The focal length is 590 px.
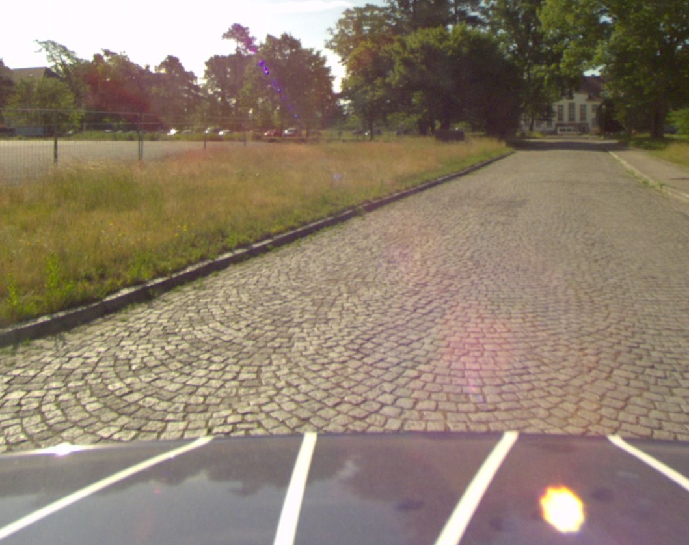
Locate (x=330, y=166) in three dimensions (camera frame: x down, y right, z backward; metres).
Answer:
(-3.19, -0.44, -17.47)

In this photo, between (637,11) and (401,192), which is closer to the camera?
(401,192)

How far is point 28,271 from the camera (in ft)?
19.9

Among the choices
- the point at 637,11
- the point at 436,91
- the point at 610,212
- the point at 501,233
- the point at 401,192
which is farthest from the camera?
the point at 436,91

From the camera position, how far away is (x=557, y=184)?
18.3 metres

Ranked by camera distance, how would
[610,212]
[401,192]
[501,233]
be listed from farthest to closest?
[401,192] → [610,212] → [501,233]

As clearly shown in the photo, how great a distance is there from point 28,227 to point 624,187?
16130 millimetres

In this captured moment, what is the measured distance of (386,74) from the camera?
178 feet

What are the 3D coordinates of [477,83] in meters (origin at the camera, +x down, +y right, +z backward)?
(-16.58, 11.72, -50.39)

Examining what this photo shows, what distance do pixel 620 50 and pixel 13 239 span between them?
143ft

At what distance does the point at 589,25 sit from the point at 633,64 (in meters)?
5.06

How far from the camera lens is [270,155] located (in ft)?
59.3

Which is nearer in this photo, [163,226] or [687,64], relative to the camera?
[163,226]

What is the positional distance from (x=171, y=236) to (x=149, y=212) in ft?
7.04

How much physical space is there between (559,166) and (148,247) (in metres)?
23.4

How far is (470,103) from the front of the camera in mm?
55477

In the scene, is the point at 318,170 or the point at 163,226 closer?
the point at 163,226

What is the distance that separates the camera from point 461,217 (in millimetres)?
11670

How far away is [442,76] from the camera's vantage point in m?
50.6

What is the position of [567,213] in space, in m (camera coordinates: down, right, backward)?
(-1.25, 4.44, -12.16)

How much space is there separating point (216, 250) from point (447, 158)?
1960 cm

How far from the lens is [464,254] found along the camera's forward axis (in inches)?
321

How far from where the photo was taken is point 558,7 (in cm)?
4529
